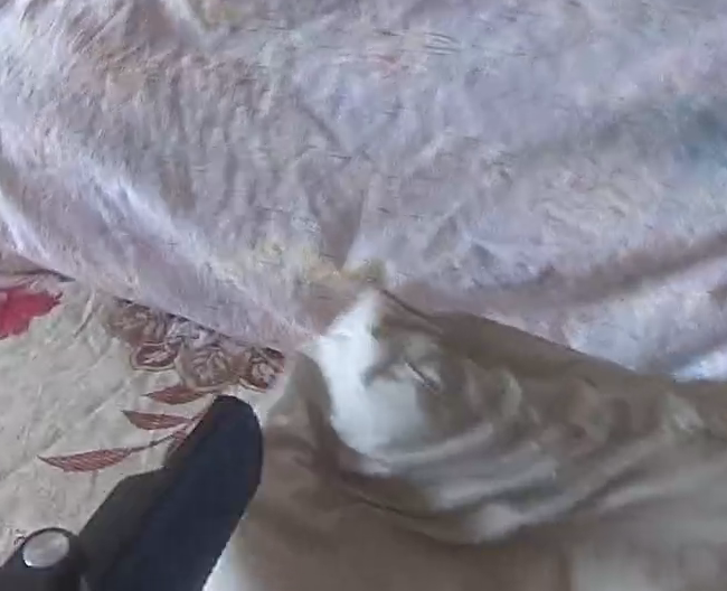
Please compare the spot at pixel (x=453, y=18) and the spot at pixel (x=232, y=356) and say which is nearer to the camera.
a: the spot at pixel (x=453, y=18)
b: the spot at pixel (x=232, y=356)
a: the spot at pixel (x=453, y=18)

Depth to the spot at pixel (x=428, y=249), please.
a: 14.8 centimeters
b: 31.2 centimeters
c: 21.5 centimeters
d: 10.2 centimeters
b: 31.2 centimeters

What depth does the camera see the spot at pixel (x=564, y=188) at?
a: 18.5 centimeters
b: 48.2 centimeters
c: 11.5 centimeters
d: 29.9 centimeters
d: 29.9 centimeters

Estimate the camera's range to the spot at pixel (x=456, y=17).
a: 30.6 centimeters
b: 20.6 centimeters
a: 30.6 centimeters

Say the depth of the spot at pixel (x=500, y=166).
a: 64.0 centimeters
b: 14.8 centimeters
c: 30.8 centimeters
c: 30.8 centimeters

